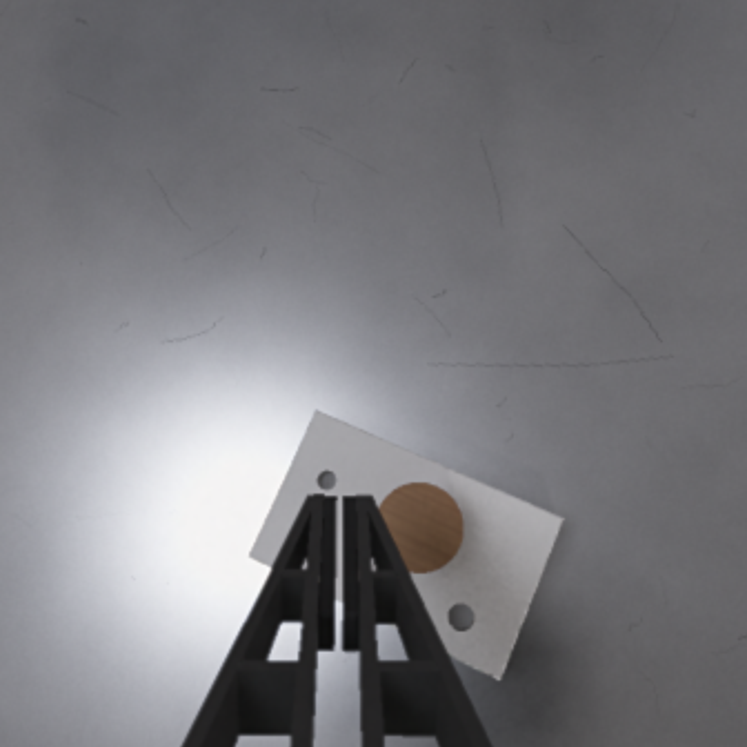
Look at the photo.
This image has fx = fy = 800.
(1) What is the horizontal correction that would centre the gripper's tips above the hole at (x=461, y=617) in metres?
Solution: 0.031
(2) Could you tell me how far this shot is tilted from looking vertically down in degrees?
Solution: 13
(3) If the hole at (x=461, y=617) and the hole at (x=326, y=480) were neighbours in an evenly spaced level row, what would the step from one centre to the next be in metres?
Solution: 0.046
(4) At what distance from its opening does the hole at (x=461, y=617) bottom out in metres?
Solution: 0.007
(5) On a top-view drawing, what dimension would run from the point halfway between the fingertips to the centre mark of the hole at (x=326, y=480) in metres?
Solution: 0.015
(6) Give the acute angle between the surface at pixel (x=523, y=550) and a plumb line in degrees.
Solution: 90
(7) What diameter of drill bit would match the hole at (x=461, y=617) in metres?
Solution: 0.006
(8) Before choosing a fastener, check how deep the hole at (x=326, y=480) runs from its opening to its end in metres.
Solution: 0.007
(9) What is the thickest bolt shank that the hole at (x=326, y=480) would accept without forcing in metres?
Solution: 0.005
